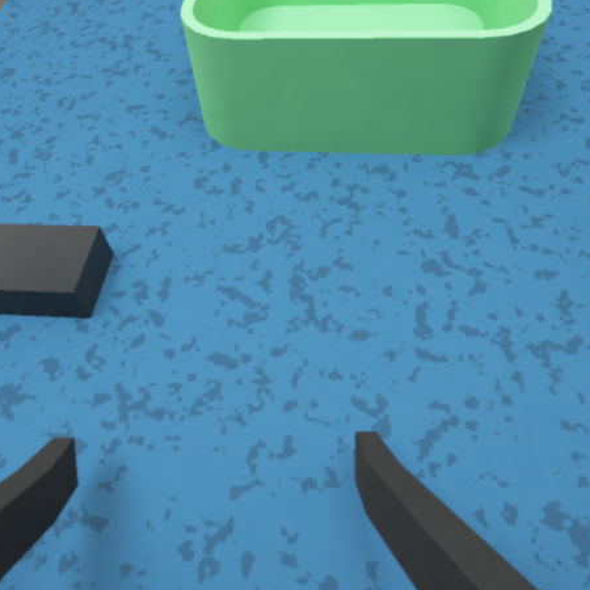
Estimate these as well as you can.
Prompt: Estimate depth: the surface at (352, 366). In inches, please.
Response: 6.8

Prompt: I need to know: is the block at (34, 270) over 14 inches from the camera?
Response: no

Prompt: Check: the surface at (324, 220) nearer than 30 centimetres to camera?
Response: yes

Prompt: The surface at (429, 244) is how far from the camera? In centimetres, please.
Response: 20.2

